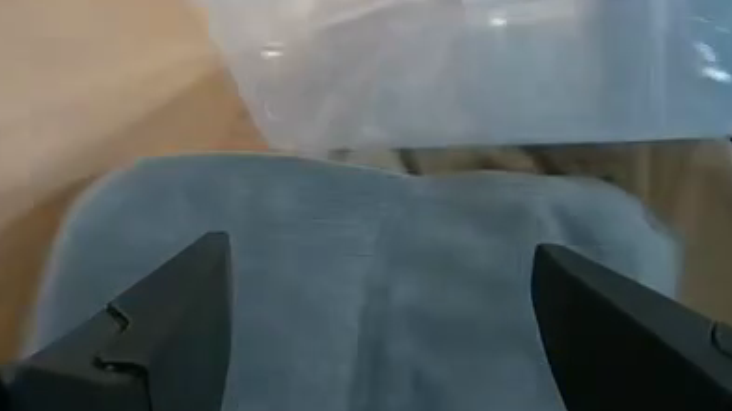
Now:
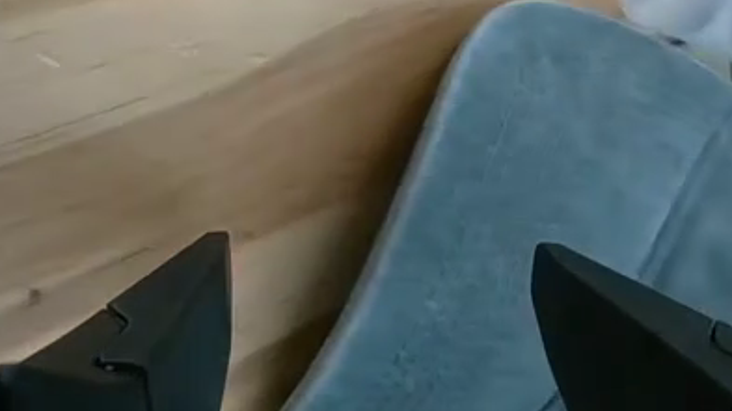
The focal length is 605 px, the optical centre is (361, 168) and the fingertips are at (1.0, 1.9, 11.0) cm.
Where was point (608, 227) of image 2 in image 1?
[299, 326]
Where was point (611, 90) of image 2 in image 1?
[265, 208]
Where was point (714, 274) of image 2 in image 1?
[419, 331]
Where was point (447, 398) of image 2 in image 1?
out of view
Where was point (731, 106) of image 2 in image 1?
[401, 191]
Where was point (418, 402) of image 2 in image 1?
out of view
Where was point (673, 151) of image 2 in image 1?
[346, 242]
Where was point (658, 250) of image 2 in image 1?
[364, 331]
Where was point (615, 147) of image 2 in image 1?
[281, 255]
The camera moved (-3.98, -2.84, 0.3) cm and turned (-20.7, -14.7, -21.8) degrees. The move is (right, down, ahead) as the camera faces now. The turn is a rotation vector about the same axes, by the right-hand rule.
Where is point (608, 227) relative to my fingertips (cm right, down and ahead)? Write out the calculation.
Match in image 1: (299, 326)
Lens distortion: small
Corrected for the turn = (299, 326) rotated by (20.7, 14.7, 21.8) degrees = (441, 104)
Disparity in x = 441 - 608 = -167 px
Pixels from centre = 441 - 361 = 80 px
Depth = (focal length * move right - pixels from centre * move ahead) / disparity = (605 * (-3.98) - 80 * 0.3) / (-167) = (-2407.9 - 24) / (-167) = -2431.9 / (-167) = 14.6 cm
Right of the camera = (x - centre x) * depth / focal length = (608 - 361) * 14.6 / 605 = 6.0 cm
Down from the camera = (y - centre y) * depth / focal length = (227 - 168) * 14.6 / 605 = 1.4 cm
From the fingertips = (right, down, depth) - fingertips = (6.0, 1.4, 14.6) - (1.0, 1.9, 11.0) = (5.0, -0.5, 3.6) cm
Between the fingers? no
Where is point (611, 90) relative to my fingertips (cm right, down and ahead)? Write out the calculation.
Match in image 1: (265, 208)
Lens distortion: small
Corrected for the turn = (265, 208) rotated by (20.7, 14.7, 21.8) degrees = (453, -22)
Disparity in x = 453 - 611 = -158 px
Pixels from centre = 453 - 361 = 92 px
Depth = (focal length * move right - pixels from centre * move ahead) / disparity = (605 * (-3.98) - 92 * 0.3) / (-158) = (-2407.9 - 27.6) / (-158) = -2435.5 / (-158) = 15.4 cm
Right of the camera = (x - centre x) * depth / focal length = (611 - 361) * 15.4 / 605 = 6.4 cm
Down from the camera = (y - centre y) * depth / focal length = (90 - 168) * 15.4 / 605 = -2.0 cm
From the fingertips = (right, down, depth) - fingertips = (6.4, -2.0, 15.4) - (1.0, 1.9, 11.0) = (5.4, -3.9, 4.4) cm
Between the fingers? no
